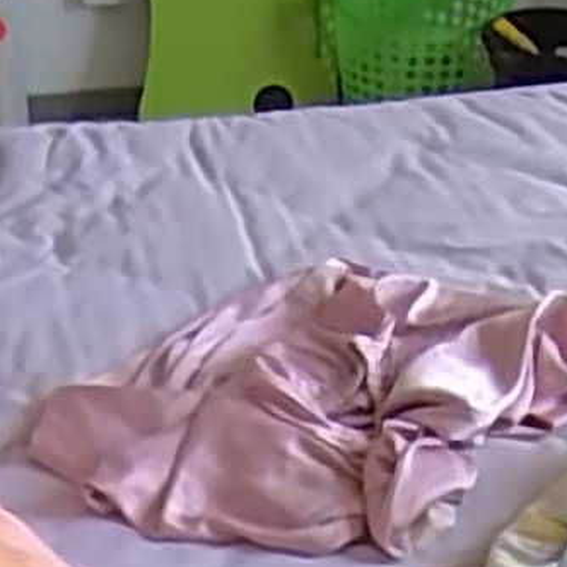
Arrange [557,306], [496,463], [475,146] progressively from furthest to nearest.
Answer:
[475,146] > [557,306] > [496,463]

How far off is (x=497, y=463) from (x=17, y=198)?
50.2 cm

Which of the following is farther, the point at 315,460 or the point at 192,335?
the point at 192,335

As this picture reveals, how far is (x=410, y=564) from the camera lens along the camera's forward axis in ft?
2.54

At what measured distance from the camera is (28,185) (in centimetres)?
114.0

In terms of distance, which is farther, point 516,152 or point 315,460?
point 516,152

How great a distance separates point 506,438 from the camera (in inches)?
34.56

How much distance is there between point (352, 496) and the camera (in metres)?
0.80

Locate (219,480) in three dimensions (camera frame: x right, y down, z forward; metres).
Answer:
(-0.040, 0.124, 0.804)

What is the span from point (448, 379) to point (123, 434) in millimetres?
223

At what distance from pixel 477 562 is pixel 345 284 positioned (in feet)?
0.87

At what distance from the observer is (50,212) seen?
109.5 cm

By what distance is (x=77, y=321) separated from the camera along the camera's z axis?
980 millimetres

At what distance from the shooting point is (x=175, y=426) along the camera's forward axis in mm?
861

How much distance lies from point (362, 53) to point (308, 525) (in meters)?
1.53

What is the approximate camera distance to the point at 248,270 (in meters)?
1.05

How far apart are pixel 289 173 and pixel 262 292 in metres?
0.23

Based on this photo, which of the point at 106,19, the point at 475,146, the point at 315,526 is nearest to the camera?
the point at 315,526

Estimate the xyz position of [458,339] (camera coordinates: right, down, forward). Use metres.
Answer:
(0.129, 0.041, 0.930)

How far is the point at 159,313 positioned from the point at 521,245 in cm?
33.1

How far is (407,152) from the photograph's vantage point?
48.95 inches

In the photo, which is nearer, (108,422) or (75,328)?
(108,422)

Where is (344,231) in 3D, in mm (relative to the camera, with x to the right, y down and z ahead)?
(53, -46, 1116)
